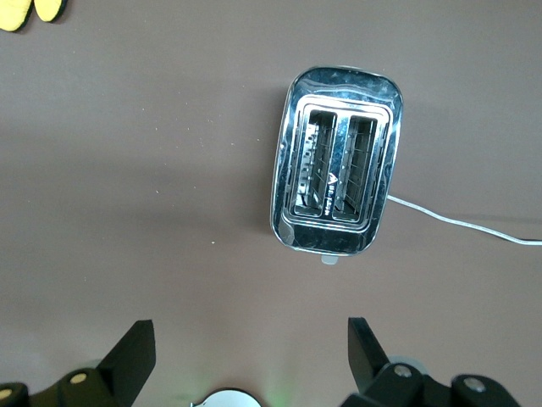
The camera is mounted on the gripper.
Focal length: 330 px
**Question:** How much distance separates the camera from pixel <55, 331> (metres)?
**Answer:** The depth is 0.71 metres.

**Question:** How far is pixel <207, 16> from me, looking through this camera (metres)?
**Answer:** The depth is 0.56 metres.

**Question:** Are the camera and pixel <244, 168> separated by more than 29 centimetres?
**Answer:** yes

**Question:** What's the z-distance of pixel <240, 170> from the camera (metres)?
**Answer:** It's roughly 0.62 metres from the lens.

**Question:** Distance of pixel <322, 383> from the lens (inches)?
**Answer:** I'd say 28 inches.

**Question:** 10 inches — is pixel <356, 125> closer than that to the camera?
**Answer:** no

